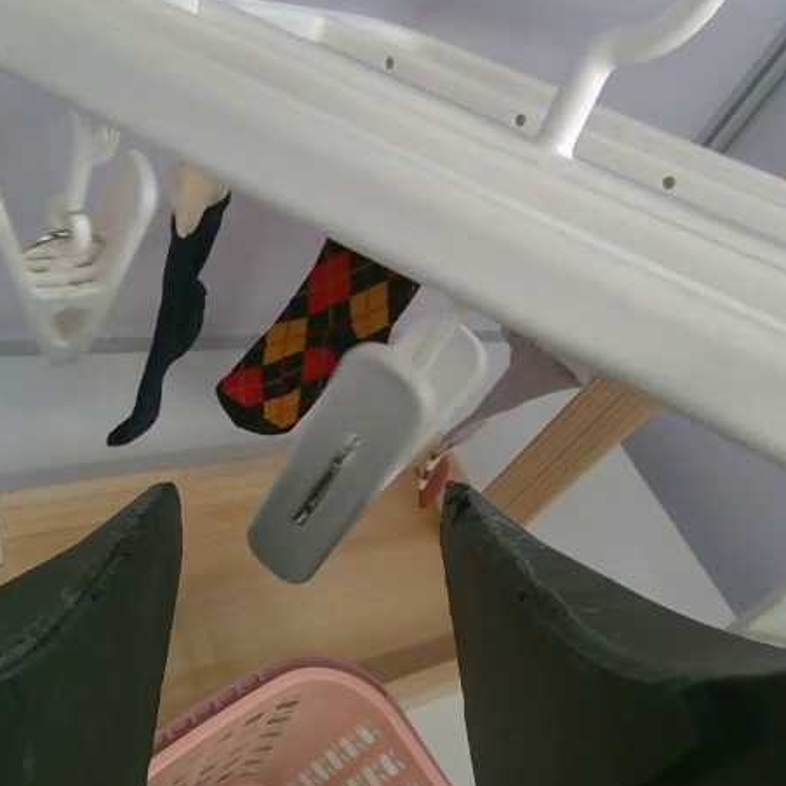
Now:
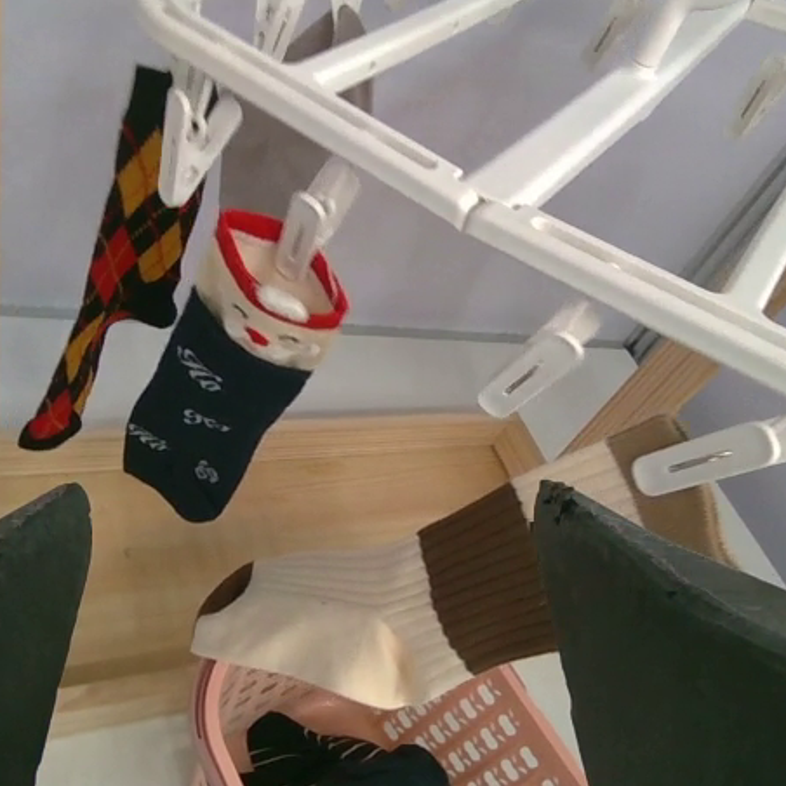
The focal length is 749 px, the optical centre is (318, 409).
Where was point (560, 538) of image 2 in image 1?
on the gripper
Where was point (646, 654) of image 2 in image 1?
on the gripper
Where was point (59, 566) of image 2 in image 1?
on the gripper
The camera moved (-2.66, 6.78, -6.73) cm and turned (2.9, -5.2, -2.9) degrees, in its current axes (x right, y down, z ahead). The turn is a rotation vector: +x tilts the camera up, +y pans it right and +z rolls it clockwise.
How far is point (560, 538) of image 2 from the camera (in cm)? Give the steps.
In image 1: it moves with the camera, so can't triangulate
Estimated depth ≈ 13.1 cm
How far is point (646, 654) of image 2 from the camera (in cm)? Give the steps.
In image 1: it moves with the camera, so can't triangulate
Estimated depth ≈ 9.8 cm
